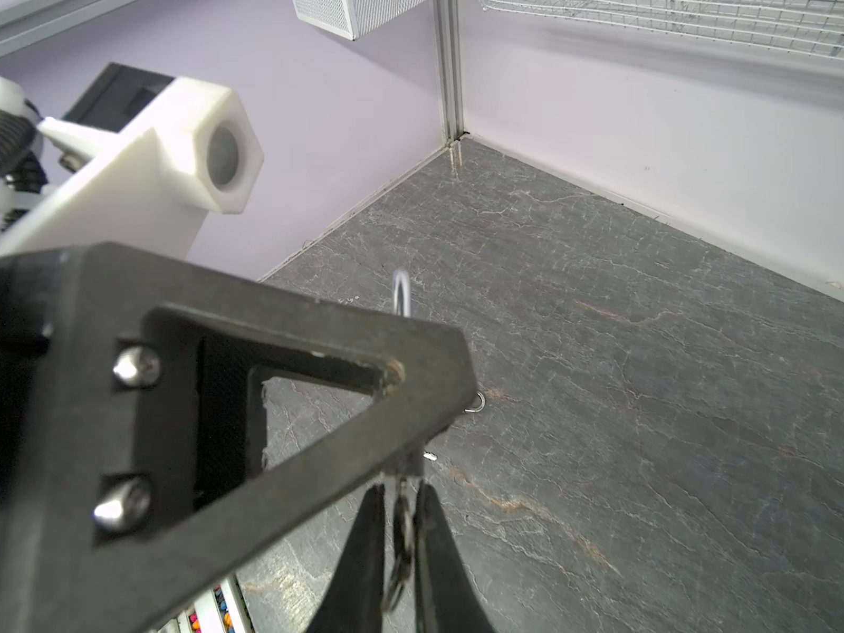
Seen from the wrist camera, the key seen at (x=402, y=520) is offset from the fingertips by 0.2 cm to the right.
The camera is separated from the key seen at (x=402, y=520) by 7.8 cm.
